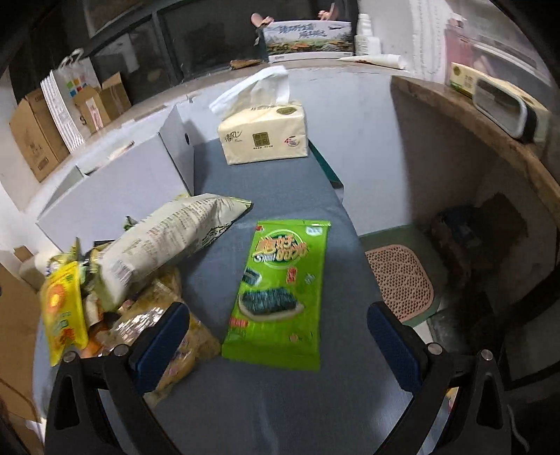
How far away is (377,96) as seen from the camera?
0.385 m

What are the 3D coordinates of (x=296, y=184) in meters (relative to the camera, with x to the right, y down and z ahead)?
(0.027, -0.076, 0.283)

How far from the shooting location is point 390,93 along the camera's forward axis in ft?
1.240

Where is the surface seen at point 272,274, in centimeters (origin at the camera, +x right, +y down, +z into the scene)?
(-0.4, 2.8, 18.5)

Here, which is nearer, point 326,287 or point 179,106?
point 326,287

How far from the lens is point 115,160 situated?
199 mm

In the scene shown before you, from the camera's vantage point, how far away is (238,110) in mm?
286

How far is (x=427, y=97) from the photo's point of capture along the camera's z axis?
10.30 inches

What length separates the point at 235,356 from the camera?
0.504 feet

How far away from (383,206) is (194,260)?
2.184 ft

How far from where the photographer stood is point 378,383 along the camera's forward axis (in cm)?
12.7

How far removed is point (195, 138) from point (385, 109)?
0.469 m

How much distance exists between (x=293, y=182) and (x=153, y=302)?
0.740 ft

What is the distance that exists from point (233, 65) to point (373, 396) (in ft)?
2.698

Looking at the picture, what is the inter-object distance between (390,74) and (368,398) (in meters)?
0.592

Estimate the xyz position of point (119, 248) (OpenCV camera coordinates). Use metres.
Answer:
(-0.133, 0.006, 0.147)

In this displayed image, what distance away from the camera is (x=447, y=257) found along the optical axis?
676 millimetres

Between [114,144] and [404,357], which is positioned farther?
[114,144]

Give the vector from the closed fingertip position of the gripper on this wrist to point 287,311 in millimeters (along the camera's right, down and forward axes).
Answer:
(7, 18, 33)

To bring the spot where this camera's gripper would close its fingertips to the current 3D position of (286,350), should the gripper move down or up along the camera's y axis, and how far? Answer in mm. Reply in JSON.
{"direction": "down", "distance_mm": 45}

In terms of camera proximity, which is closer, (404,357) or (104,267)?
(404,357)

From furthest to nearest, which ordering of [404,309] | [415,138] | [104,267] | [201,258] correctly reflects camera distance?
[404,309] → [415,138] → [201,258] → [104,267]

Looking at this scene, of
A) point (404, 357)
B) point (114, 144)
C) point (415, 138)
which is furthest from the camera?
point (415, 138)

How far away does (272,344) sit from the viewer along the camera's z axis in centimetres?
15.1

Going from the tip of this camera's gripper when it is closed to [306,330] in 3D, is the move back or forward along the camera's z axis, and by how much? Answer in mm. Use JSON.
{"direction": "forward", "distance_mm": 23}

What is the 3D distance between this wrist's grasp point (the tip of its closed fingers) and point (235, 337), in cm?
5.9

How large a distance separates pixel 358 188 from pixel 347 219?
43.7 centimetres
